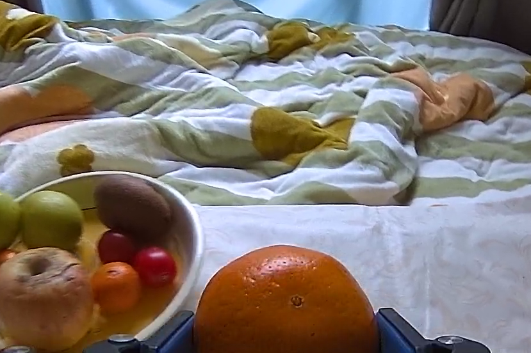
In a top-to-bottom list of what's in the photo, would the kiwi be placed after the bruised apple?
no
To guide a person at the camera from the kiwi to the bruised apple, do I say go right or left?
left
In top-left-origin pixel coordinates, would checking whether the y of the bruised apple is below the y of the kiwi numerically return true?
no
